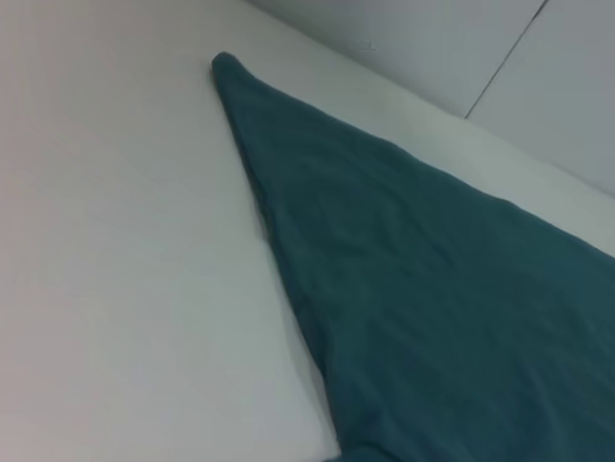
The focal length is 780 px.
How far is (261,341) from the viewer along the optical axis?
0.327m

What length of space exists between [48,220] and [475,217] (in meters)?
0.429

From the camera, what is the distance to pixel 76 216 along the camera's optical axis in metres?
0.333

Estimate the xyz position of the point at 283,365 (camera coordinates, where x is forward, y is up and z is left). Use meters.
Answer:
(0.319, -0.055, 0.010)

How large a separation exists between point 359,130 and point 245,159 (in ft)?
0.726

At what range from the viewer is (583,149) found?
1.127 meters

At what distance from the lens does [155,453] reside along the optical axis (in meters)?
0.240

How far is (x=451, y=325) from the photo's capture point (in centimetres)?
44.6

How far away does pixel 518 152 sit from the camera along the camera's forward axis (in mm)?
1062

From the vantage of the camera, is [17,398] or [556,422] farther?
[556,422]

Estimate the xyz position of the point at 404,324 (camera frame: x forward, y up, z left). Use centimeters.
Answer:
(41.0, -4.9, -5.1)

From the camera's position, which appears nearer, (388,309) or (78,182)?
(78,182)

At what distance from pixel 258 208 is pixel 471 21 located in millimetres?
646

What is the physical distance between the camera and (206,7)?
2.612ft

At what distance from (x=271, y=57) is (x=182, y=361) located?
0.528 metres

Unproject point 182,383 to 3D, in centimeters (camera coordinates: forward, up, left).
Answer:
(27.5, -5.4, 4.4)

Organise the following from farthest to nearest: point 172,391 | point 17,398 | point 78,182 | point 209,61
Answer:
point 209,61 > point 78,182 > point 172,391 > point 17,398

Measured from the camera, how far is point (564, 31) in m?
1.027

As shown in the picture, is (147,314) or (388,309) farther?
(388,309)

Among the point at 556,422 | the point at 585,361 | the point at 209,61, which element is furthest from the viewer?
the point at 209,61

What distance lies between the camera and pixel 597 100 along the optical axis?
1092 mm

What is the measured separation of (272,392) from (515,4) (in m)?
0.821

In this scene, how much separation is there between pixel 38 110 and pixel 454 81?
0.719m
